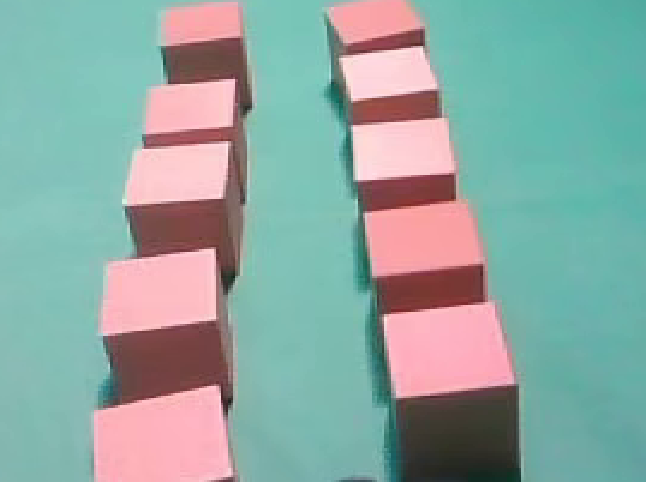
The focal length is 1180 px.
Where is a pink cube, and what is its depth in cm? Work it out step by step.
Position in the image: (164, 327)
Edges: (102, 324), (226, 324)
Apparent size = 226 − 102 = 124 px
Physical size ≈ 3.2 cm
Distance = focal length × physical size / apparent size = 1180 × 3.2 / 124 = 30.5 cm
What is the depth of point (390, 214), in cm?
33.1
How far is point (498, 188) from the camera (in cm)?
37.6
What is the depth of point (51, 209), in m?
0.38
